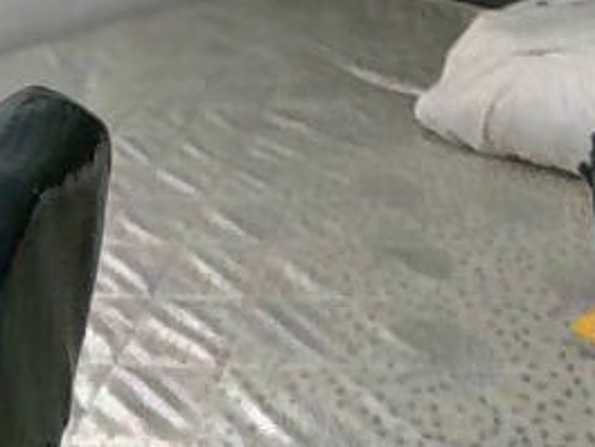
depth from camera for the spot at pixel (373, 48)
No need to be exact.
Maybe 142 centimetres.
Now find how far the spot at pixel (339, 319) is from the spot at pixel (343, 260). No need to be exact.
About 9 centimetres apart.
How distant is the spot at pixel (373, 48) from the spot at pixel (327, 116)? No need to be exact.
Close to 26 centimetres.
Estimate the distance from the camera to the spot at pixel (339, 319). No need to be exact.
Approximately 83 centimetres.
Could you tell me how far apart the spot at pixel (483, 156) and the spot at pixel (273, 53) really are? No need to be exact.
Just about 48 centimetres.
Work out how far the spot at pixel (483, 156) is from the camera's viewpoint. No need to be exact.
108 centimetres or so.
